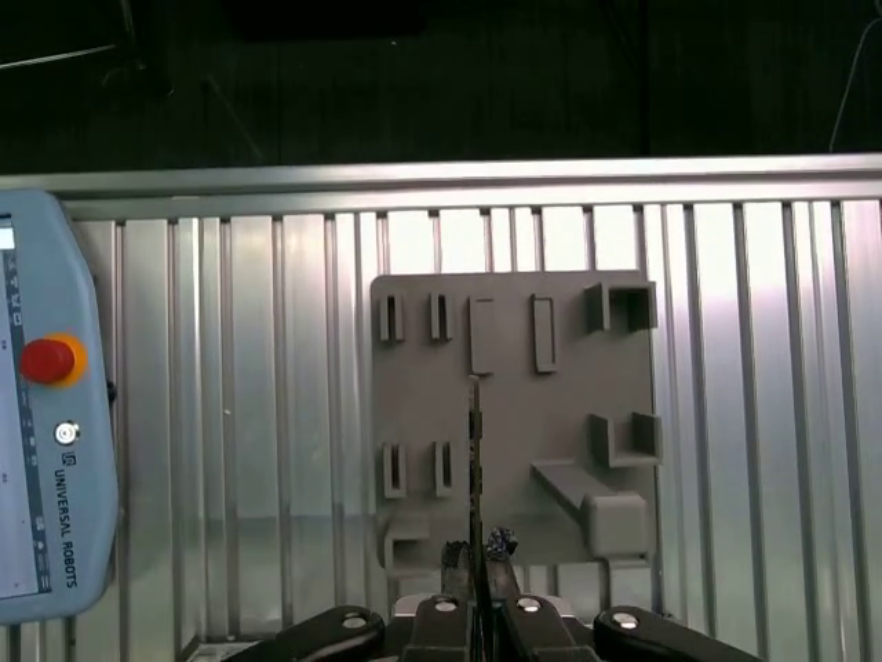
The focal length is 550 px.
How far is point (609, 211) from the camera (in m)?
0.421
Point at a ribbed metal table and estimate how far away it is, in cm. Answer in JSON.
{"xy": [772, 414], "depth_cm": 41.5}
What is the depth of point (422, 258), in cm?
41.5
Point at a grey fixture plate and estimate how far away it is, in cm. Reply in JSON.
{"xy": [567, 414], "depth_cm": 40.5}
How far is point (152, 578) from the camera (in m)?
0.398
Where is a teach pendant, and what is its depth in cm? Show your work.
Pixel: (42, 455)
Opposite edges: (59, 204), (59, 617)
Size in the image = 617 - 204 = 413 px
Actual size: about 28.1 cm
Distance = focal length * actual size / size in the image = 550 * 28.1 / 413 = 37.4 cm
